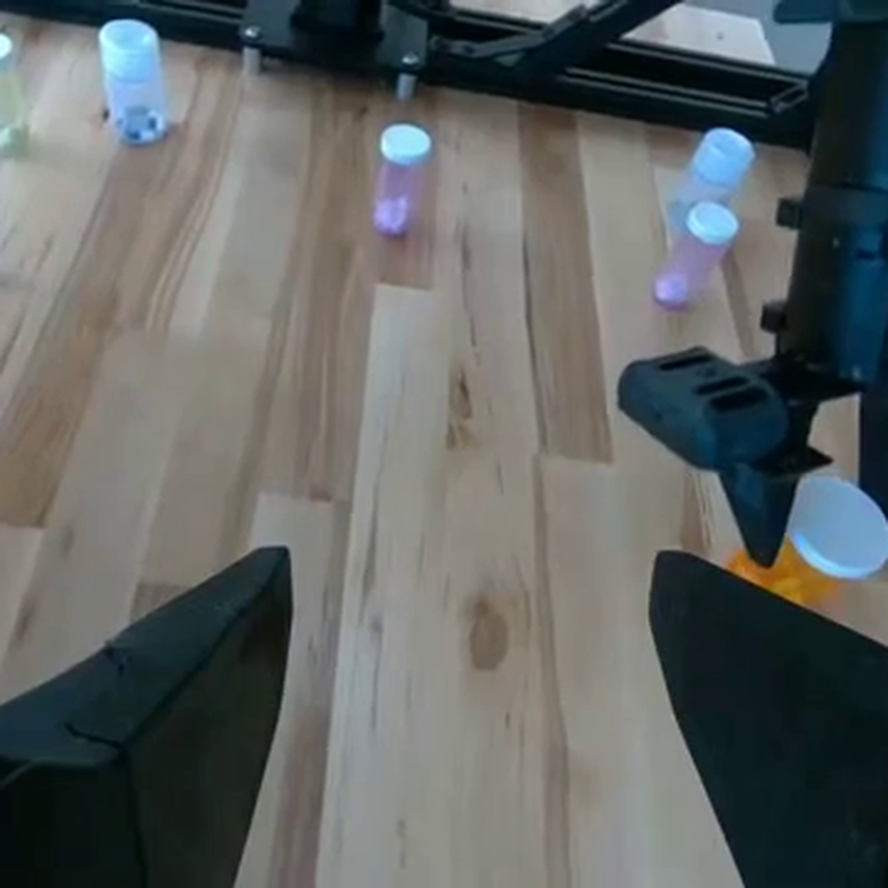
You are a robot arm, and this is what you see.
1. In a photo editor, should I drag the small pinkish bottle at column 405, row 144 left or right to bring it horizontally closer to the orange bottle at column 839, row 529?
Right.
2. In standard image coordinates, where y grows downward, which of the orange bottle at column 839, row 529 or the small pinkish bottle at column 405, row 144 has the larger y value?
The orange bottle.
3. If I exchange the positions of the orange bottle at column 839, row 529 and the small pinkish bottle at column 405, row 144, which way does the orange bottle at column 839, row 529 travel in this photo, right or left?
Left.
